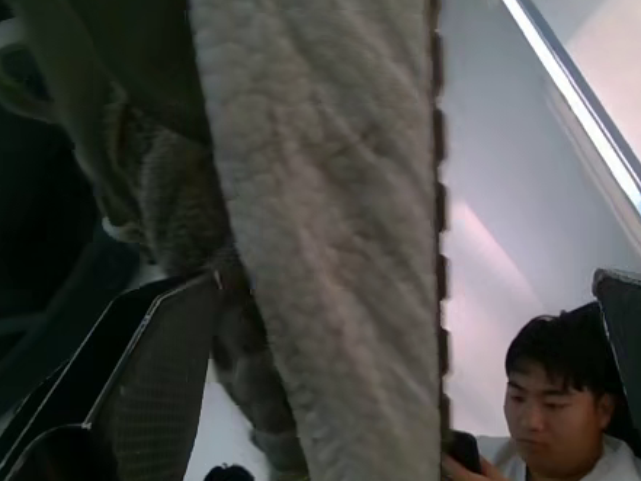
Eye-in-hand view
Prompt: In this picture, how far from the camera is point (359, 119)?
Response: It's roughly 9.1 cm from the lens.

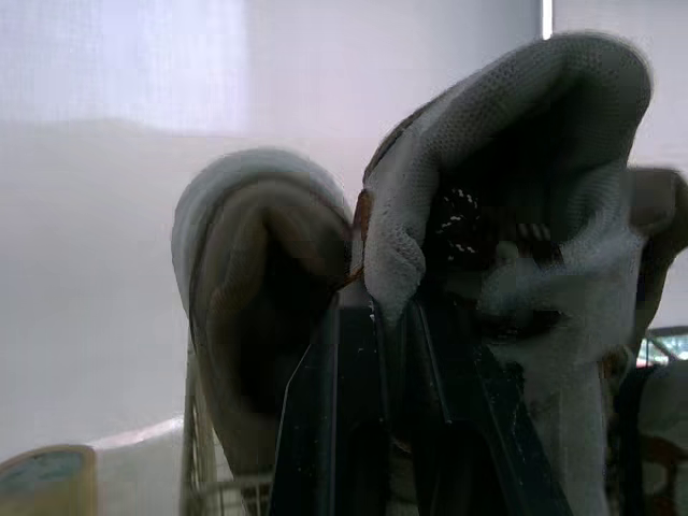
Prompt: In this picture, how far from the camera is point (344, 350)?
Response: It's roughly 6.9 cm from the lens.

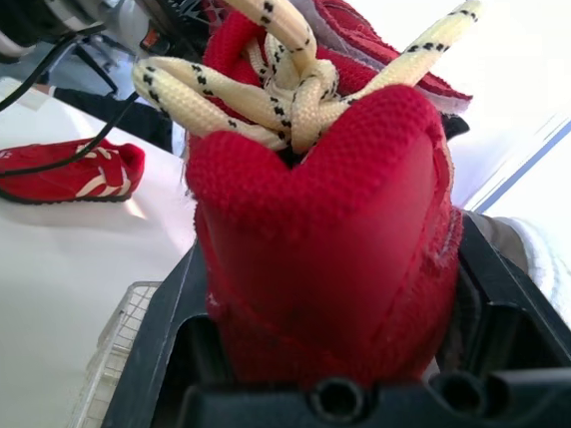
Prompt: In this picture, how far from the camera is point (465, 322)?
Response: It's roughly 6.6 cm from the lens.

